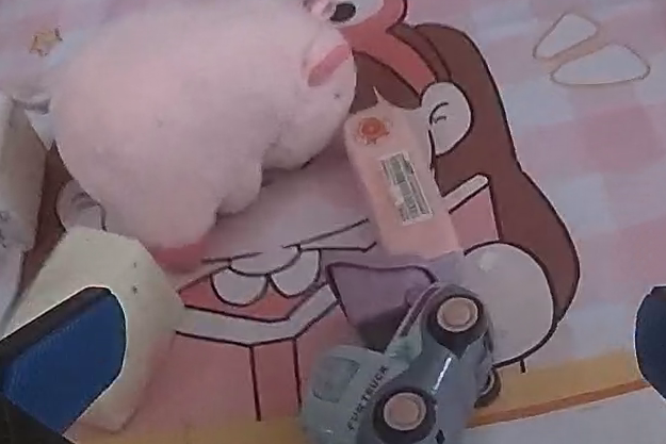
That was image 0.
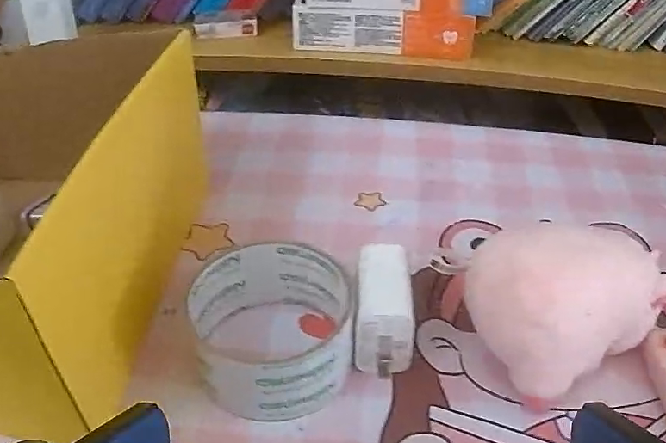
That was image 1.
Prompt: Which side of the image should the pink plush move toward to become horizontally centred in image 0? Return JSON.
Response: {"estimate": "right"}

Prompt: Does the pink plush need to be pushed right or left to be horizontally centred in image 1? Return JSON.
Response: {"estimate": "left"}

